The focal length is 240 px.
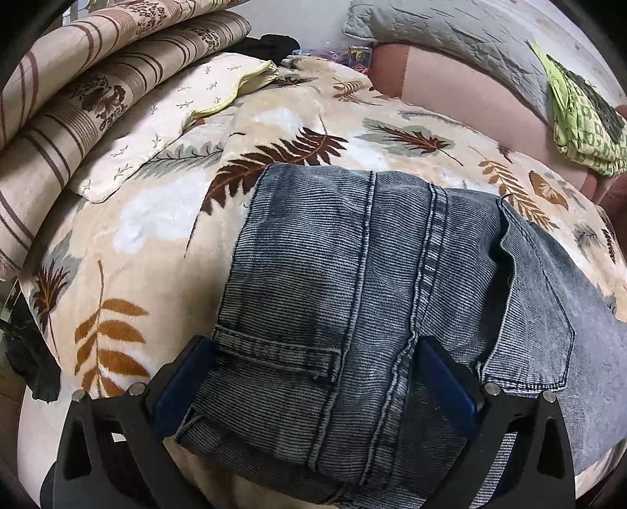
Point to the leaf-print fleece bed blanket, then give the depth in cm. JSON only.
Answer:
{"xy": [165, 219], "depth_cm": 15.7}

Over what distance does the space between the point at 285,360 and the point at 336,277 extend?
0.042m

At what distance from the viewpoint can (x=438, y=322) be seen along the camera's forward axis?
0.104 meters

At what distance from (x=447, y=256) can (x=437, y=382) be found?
0.064m

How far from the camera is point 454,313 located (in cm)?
10.5

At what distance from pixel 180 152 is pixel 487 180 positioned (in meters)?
0.388

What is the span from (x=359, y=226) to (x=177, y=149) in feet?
0.813

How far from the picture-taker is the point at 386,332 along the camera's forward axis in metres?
0.100

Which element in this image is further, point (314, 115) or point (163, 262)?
point (314, 115)

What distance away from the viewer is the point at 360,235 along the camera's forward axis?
114mm

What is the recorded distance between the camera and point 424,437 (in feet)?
0.251

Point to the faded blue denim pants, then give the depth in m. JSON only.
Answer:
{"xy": [372, 282], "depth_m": 0.107}

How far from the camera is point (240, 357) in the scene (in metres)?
0.102

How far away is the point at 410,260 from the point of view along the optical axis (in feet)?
0.364

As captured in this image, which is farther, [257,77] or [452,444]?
[257,77]

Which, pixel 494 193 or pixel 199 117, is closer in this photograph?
pixel 494 193

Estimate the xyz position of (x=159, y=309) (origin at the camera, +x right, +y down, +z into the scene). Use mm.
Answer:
(-90, 23, 119)

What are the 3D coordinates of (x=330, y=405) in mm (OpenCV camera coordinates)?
(7, 58, 91)

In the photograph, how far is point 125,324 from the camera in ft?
0.368
